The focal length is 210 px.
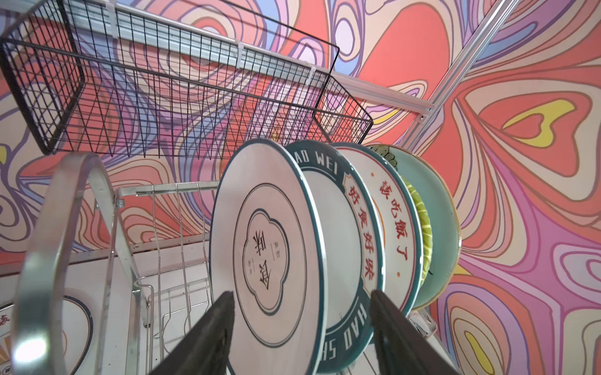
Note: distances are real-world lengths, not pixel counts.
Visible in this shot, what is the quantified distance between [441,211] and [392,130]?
1.677ft

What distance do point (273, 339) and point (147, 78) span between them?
393 mm

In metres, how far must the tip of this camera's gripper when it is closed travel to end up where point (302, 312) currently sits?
0.05

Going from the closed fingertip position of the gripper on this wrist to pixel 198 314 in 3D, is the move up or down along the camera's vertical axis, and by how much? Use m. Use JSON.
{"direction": "down", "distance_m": 0.213}

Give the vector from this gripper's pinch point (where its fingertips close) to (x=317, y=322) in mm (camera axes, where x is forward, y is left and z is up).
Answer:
(24, -9, -22)

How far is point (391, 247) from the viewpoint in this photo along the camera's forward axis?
199mm

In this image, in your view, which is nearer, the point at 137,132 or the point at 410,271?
the point at 410,271

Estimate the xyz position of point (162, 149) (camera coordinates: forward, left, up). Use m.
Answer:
(0.417, 0.278, 0.064)

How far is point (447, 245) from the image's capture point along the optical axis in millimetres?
211

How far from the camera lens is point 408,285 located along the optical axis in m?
0.17

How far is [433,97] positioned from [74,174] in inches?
30.28

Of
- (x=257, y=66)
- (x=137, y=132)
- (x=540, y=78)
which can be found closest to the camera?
(x=257, y=66)

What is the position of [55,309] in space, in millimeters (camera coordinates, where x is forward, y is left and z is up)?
(97, 114, -54)

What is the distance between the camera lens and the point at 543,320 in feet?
1.53

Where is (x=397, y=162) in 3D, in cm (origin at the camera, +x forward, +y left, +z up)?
(26.6, -12.0, 2.6)

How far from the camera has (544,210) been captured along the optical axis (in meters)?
0.46

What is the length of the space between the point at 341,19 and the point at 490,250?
24.79 inches

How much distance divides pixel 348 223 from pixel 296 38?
0.36m

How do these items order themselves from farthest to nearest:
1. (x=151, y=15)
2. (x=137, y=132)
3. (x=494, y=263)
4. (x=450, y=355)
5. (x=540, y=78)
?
(x=450, y=355) → (x=494, y=263) → (x=540, y=78) → (x=137, y=132) → (x=151, y=15)

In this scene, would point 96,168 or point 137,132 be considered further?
point 137,132

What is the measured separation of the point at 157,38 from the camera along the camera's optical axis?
275mm

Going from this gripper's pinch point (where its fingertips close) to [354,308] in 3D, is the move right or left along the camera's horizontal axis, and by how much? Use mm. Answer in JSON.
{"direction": "right", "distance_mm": 41}

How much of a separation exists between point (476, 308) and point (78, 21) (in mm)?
941

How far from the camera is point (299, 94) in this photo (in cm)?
45.8

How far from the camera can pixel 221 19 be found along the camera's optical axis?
330 mm

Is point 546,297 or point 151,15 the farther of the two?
point 546,297

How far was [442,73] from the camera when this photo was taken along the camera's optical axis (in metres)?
0.59
